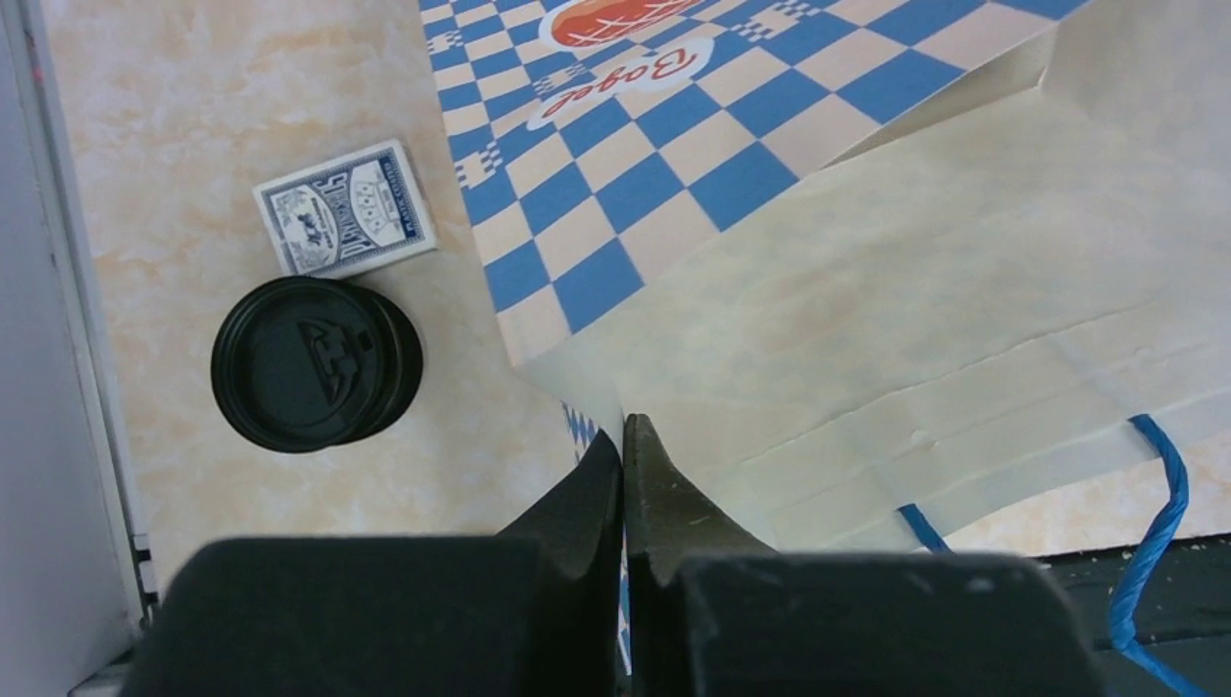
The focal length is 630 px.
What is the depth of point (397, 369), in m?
0.341
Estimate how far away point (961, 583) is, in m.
0.032
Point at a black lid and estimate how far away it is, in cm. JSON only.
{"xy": [301, 359], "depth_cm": 33.5}
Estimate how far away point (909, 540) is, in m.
0.370
